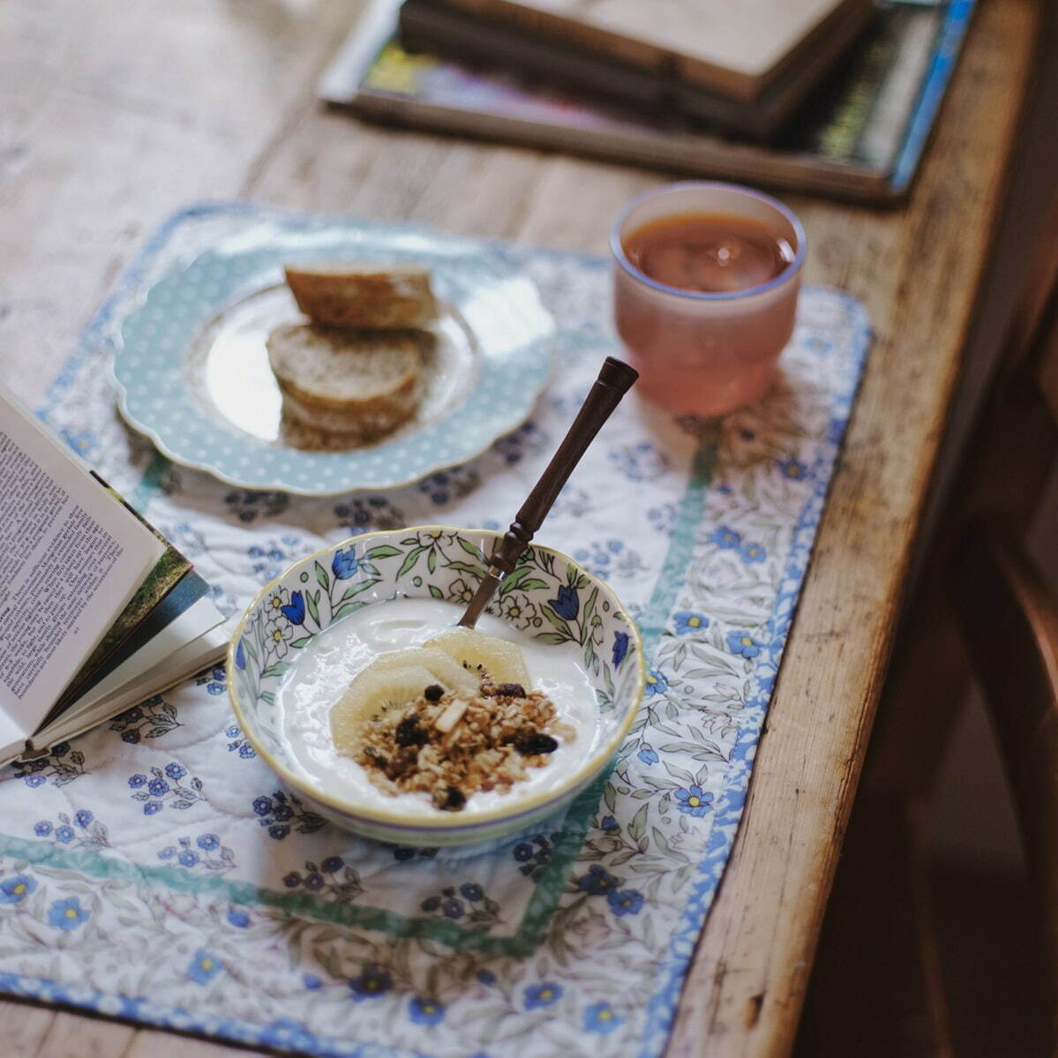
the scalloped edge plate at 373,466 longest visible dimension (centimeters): 19.8
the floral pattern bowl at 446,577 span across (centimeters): 15.3
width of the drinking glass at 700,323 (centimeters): 7.8
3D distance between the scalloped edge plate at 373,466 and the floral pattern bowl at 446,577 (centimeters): 8.6
